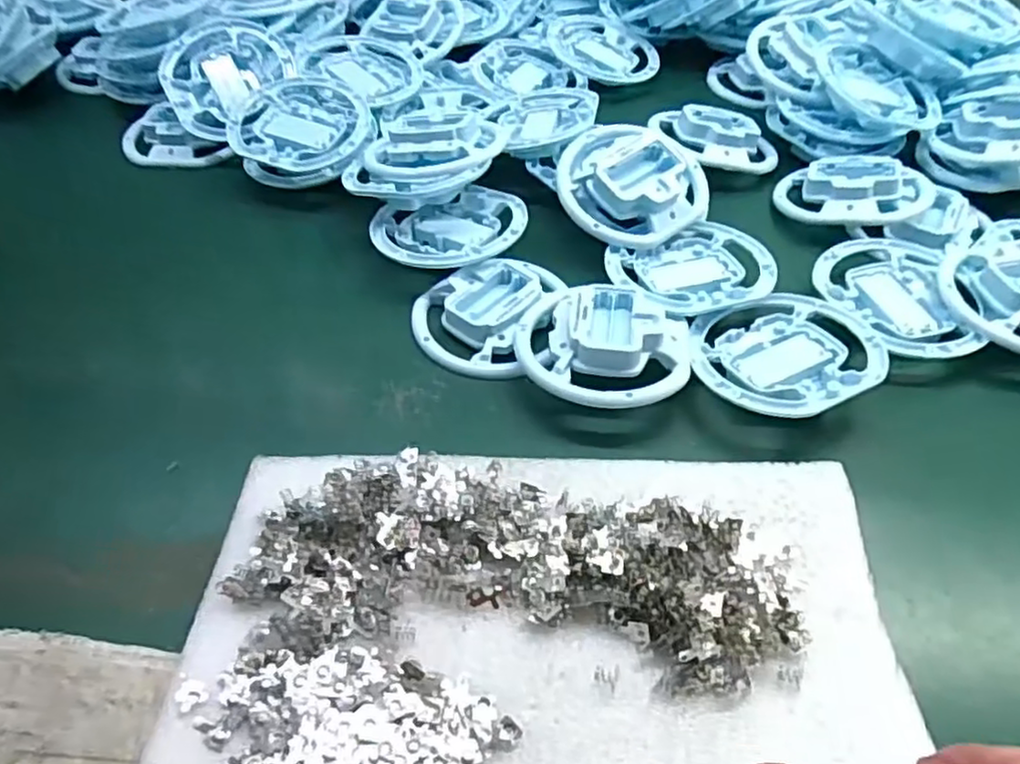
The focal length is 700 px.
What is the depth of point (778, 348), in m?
0.388
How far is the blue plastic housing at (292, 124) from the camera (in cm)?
53.5
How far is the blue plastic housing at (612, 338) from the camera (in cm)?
39.4
